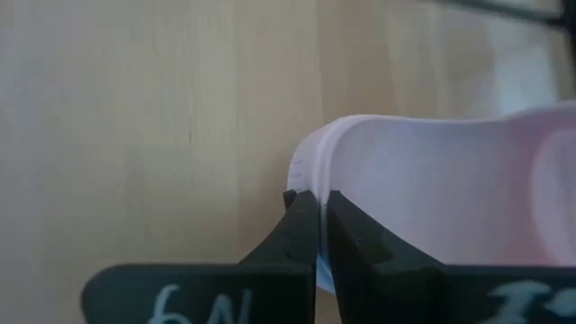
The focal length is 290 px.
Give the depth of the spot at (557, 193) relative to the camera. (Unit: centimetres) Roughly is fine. ~17 cm.
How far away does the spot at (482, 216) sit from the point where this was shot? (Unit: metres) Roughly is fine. ~0.17 m.
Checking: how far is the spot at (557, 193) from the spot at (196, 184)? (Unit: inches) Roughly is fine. ~8 in.
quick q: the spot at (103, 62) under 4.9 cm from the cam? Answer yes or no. No.
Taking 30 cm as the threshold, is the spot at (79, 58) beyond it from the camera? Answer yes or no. No.
